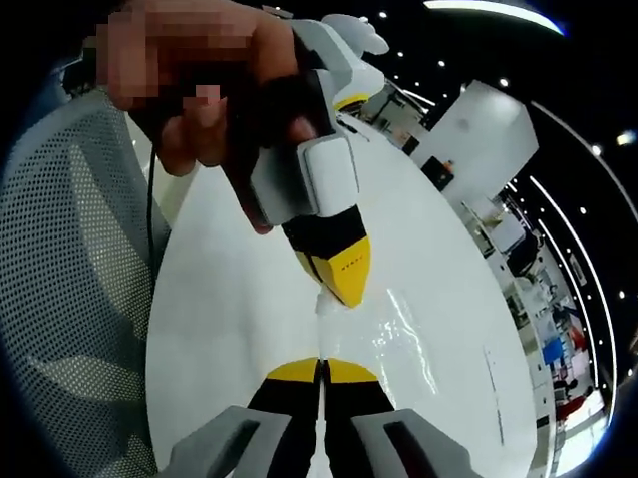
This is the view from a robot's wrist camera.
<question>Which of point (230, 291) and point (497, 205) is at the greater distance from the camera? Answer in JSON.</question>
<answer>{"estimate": "point (497, 205)"}</answer>
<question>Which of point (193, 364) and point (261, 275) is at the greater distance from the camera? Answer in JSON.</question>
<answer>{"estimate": "point (261, 275)"}</answer>
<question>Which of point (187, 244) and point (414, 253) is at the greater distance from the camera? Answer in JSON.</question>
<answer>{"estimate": "point (414, 253)"}</answer>
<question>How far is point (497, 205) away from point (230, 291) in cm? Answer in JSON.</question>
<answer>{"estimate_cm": 239.9}</answer>
